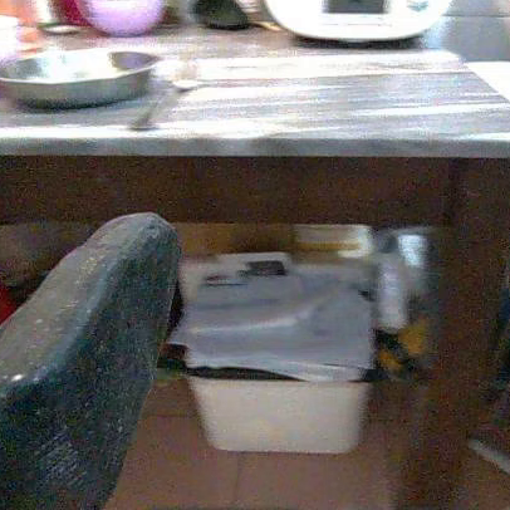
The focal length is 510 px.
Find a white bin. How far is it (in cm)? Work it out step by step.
Position in the image: (278, 406)
Endpoints: (199, 413), (363, 419)
Size in the image = √((363 − 199)² + (419 − 413)²) = 164 px
Real size ≈ 29.6 cm
Depth = focal length × real size ÷ size in the image = 510 × 29.6 ÷ 164 = 92.0 cm
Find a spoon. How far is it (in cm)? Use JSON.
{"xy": [153, 104], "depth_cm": 46.8}
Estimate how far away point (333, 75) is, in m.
0.58
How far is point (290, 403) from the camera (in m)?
0.88
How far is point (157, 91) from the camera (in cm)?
51.4
